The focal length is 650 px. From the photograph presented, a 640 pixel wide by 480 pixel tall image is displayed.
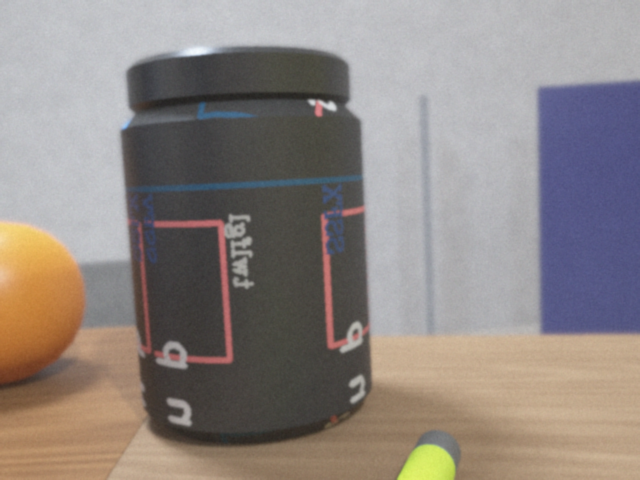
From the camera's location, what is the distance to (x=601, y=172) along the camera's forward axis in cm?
275.7

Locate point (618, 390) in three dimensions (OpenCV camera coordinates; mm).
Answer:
(103, 52, 226)

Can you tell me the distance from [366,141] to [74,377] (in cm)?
350.5

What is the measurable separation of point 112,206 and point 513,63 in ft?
8.02

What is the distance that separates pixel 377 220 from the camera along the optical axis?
3.76 meters

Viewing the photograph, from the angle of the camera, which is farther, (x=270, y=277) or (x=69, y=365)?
(x=69, y=365)

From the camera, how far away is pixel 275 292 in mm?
186

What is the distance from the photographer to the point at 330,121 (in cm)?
19.1

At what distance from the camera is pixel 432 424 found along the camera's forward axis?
0.20m

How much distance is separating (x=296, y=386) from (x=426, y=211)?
2517 mm

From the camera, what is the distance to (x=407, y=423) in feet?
0.68

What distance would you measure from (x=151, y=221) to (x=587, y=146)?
9.341 feet

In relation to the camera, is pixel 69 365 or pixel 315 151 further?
pixel 69 365

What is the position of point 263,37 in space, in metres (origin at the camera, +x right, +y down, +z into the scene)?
(-0.303, -1.087, 3.505)

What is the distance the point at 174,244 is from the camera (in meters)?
0.19

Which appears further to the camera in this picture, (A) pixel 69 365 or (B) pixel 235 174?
(A) pixel 69 365

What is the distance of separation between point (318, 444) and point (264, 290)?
0.162 feet

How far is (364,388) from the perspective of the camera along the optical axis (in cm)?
21.1

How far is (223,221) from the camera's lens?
182 mm

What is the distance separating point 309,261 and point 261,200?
2.3 cm

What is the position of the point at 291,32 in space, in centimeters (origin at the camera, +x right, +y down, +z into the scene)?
(-15.4, -112.5, 353.9)
